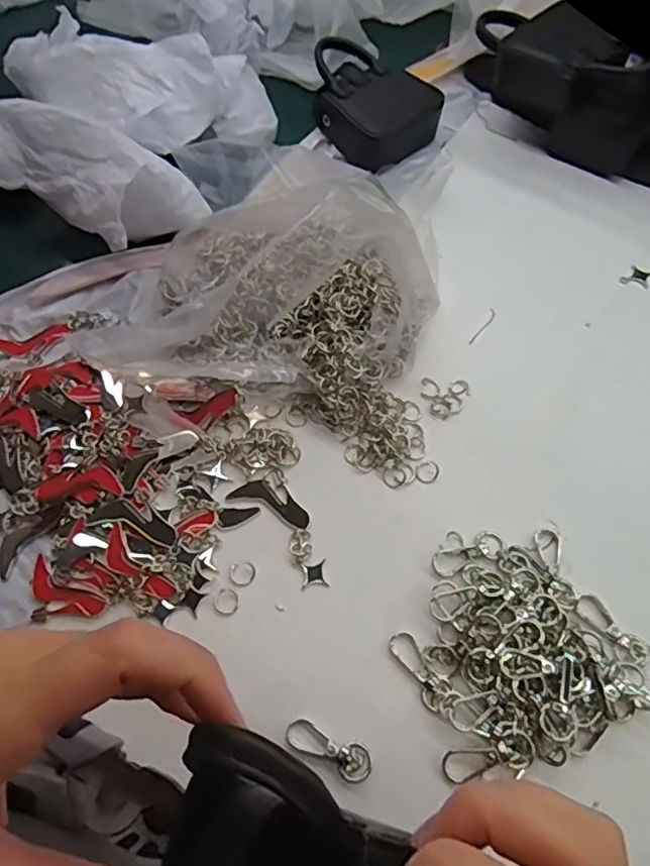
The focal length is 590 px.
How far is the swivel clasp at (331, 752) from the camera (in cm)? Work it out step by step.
Opposite edges: (287, 725), (370, 774)
True size ≈ 4.3 cm
Size in the image = √((370 − 287)² + (774 − 725)²) = 96 px
Depth = focal length × true size / size in the image = 590 × 4.3 / 96 = 26.4 cm
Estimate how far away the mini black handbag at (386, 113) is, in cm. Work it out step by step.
Opposite edges: (314, 56), (438, 124)
True size ≈ 10.6 cm
Size in the image = √((438 − 314)² + (124 − 56)²) = 141 px
Depth = focal length × true size / size in the image = 590 × 10.6 / 141 = 44.4 cm
